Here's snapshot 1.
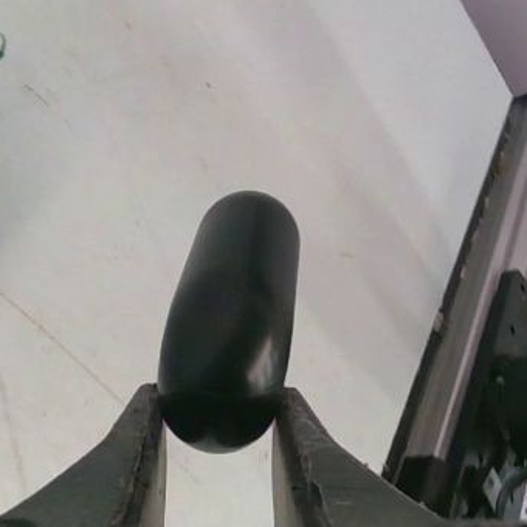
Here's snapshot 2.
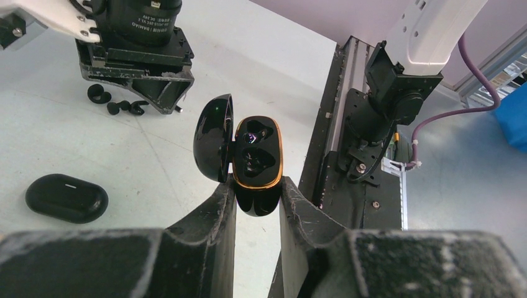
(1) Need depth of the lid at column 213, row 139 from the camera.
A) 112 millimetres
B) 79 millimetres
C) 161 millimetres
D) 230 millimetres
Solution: A
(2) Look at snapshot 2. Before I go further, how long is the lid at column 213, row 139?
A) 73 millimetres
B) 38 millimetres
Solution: B
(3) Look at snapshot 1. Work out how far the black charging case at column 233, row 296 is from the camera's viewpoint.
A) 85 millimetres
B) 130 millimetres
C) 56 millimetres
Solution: B
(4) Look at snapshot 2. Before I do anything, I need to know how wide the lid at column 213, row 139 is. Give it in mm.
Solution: 16 millimetres.
